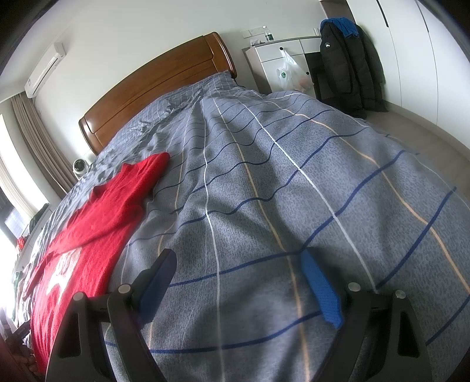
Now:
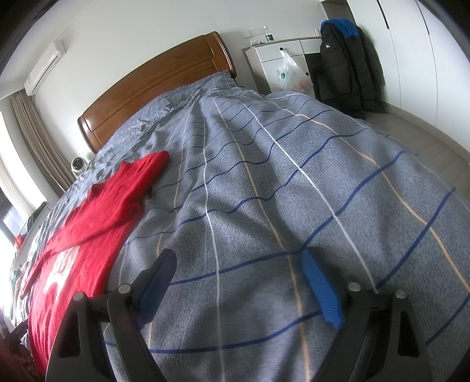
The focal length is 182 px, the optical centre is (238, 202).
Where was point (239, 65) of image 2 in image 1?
[240, 65]
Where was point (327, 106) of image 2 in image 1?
[326, 106]
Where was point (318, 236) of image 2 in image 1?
[318, 237]
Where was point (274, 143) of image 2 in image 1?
[274, 143]
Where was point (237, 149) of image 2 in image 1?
[237, 150]
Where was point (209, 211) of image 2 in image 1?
[209, 212]
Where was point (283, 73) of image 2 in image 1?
[283, 73]
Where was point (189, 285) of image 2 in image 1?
[190, 285]
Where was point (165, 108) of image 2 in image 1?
[166, 109]
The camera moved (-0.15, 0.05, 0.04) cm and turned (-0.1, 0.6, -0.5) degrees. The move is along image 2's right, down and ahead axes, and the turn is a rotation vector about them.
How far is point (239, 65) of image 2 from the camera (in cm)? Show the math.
Match in image 1: (240, 65)
Lens distortion: too large to triangulate
Depth by eye: about 140.5 cm
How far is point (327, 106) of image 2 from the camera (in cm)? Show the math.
Match in image 1: (326, 106)
Lens distortion: too large to triangulate
Depth by eye: about 18.7 cm
